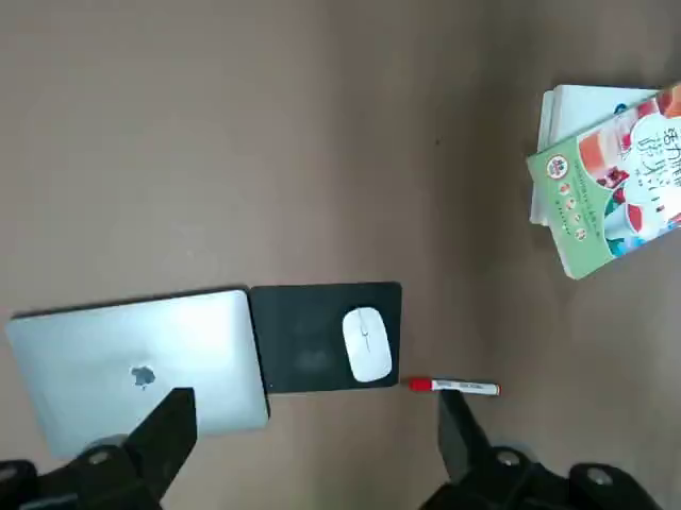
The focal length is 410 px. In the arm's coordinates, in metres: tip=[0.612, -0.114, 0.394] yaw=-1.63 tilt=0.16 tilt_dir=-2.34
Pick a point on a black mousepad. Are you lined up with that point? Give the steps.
Black mousepad: pixel (296, 318)
Where the gripper would land: (303, 230)
Gap right in the picture ≈ -0.014 m
Gap up in the picture ≈ -0.121 m
Picture right, in the arm's axes = (cos(yaw), sin(yaw)) = (cos(-1.63), sin(-1.63)) = (-0.059, -0.998)
Picture up, in the arm's axes = (-sin(yaw), cos(yaw)) = (0.998, -0.059)
Move = gap right · picture right + gap up · picture up = -0.014 · (-0.059, -0.998) + (-0.121) · (0.998, -0.059) = (-0.120, 0.021) m
Target = tip + move = (0.612, -0.114) + (-0.120, 0.021) = (0.492, -0.093) m
Distance to move = √((-0.120)² + 0.021²) = 0.122 m
Lined up (within 0.02 m)? 0.122 ≥ 0.02, so no
